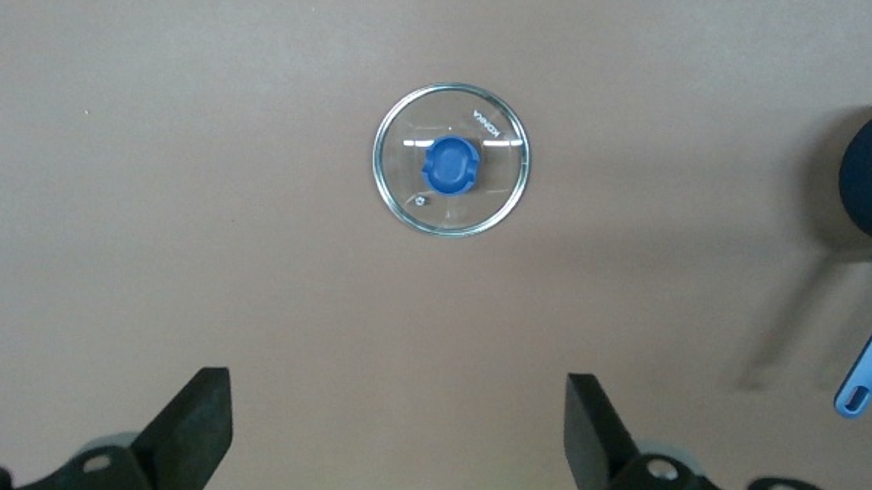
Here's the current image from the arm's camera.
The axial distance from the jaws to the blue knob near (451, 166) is 418 mm.
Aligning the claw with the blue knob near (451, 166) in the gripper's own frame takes 26 mm to the right and 51 mm up.
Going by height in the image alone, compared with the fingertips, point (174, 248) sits higher.
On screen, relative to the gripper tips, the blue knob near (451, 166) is higher.
